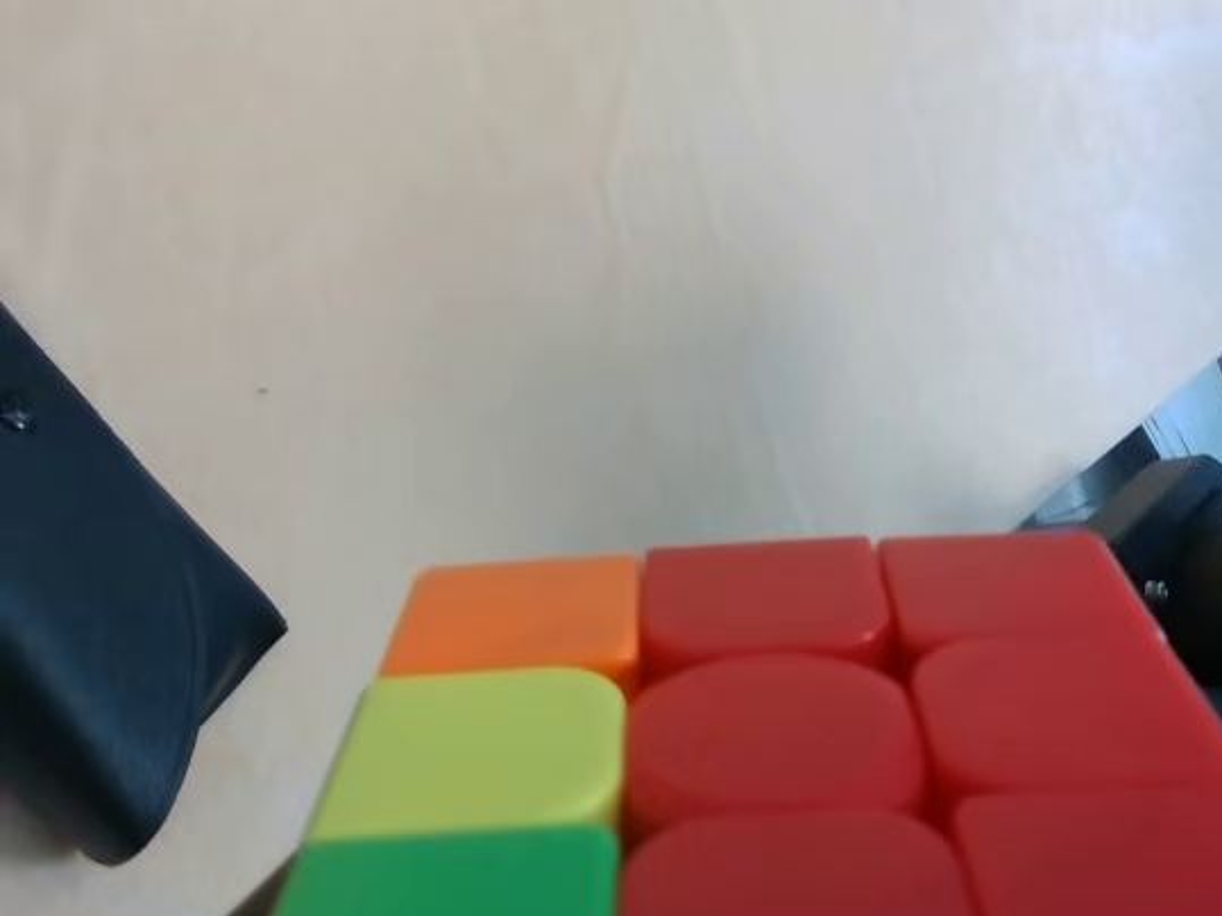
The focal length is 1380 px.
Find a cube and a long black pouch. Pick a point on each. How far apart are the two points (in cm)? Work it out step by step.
Cube: at (522, 747), depth ≈ 9.0 cm
Long black pouch: at (132, 624), depth ≈ 31.3 cm
Gap in the image plane ≈ 12.1 cm
Depth gap = 31.3 - 9.0 = 22.3 cm
Total distance = √(gap in the image plane² + depth gap²) = √(12.1² + 22.3²) = 25.4 cm
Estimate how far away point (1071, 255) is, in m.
0.621
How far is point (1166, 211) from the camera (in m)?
0.677
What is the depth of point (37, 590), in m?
0.294
